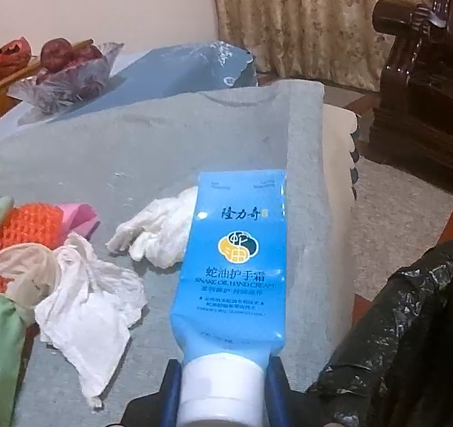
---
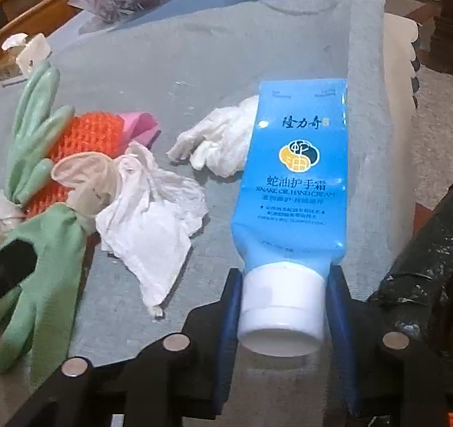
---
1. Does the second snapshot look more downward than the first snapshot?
yes
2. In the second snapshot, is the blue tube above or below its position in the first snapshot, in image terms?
above
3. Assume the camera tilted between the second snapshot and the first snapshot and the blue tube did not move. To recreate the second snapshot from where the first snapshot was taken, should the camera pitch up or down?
down
